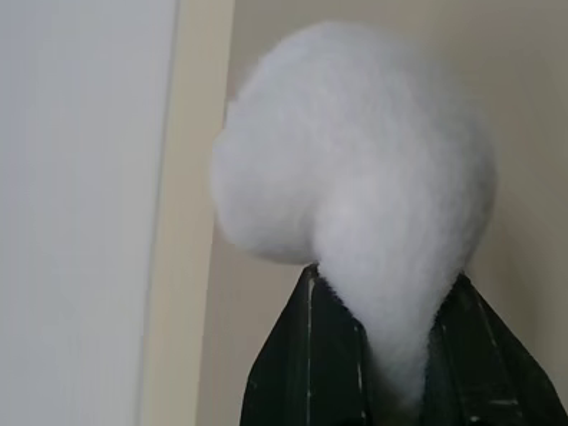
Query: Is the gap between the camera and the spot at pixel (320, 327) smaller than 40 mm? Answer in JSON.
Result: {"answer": false}
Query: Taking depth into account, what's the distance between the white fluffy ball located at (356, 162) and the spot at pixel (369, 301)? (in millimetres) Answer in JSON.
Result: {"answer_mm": 17}
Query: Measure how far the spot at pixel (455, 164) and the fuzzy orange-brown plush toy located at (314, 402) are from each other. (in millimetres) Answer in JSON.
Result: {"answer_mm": null}
